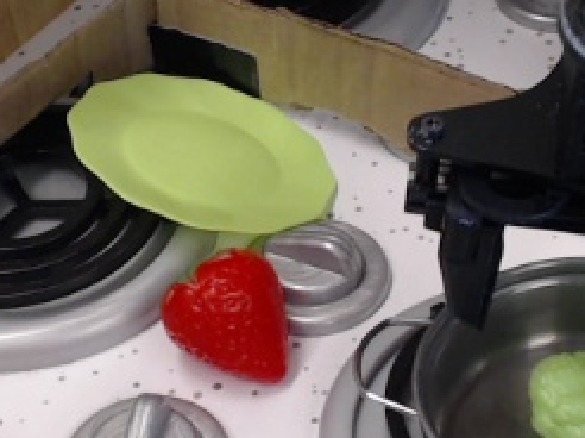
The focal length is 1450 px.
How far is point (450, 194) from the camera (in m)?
0.369
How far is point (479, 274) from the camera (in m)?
0.385
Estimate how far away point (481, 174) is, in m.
0.369
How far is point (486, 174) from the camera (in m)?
0.369
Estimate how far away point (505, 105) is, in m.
0.368
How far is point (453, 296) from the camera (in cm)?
39.7
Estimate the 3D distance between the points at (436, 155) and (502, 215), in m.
0.029
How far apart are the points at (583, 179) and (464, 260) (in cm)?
4.2
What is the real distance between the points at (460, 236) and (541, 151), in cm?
3.1
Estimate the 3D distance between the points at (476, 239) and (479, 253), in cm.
0.6
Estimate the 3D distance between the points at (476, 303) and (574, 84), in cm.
8.0
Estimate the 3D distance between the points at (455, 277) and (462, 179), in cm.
3.1
